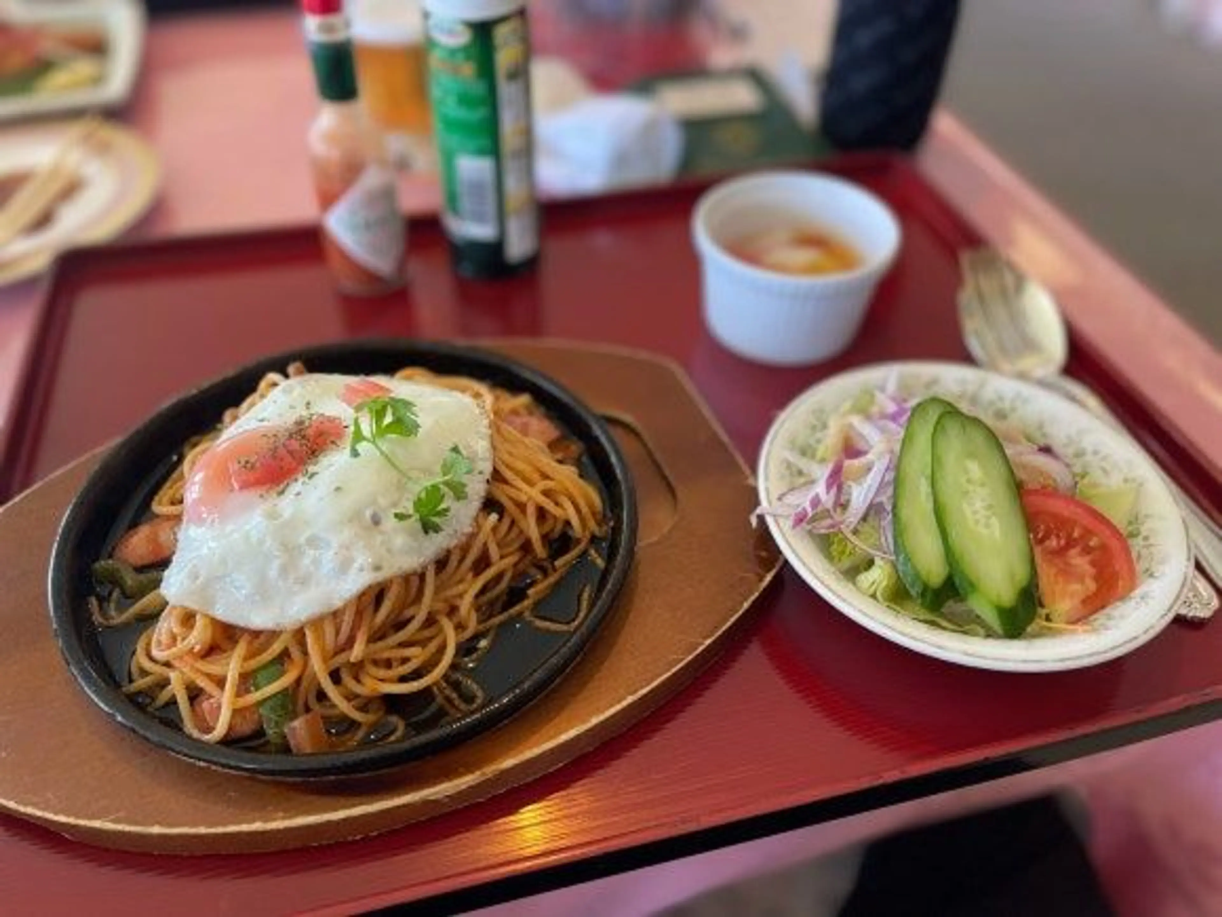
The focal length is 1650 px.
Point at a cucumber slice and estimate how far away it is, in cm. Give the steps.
Pixel: (983, 523)
Edge pixels: (953, 413), (1012, 636)
Size in the image = √((1012 − 953)² + (636 − 413)²) = 231 px
True size ≈ 7.8 cm
Depth = focal length × true size ÷ size in the image = 1650 × 7.8 ÷ 231 = 55.7 cm
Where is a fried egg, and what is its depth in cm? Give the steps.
Pixel: (325, 499)
Edge pixels: (161, 582), (487, 416)
Size in the image = √((487 − 161)² + (582 − 416)²) = 366 px
True size ≈ 12.3 cm
Depth = focal length × true size ÷ size in the image = 1650 × 12.3 ÷ 366 = 55.5 cm
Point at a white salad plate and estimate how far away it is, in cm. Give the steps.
Pixel: (1036, 424)
Edge pixels: (765, 439), (1187, 582)
Size in the image = √((1187 − 765)² + (582 − 439)²) = 446 px
True size ≈ 16.0 cm
Depth = focal length × true size ÷ size in the image = 1650 × 16.0 ÷ 446 = 59.2 cm
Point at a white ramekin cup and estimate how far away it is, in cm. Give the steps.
Pixel: (777, 296)
Edge pixels: (728, 347), (851, 183)
Size in the image = √((851 − 728)² + (347 − 183)²) = 205 px
True size ≈ 8.8 cm
Depth = focal length × true size ÷ size in the image = 1650 × 8.8 ÷ 205 = 70.8 cm
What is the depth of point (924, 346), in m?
0.725
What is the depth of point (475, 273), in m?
0.760
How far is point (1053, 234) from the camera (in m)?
0.835
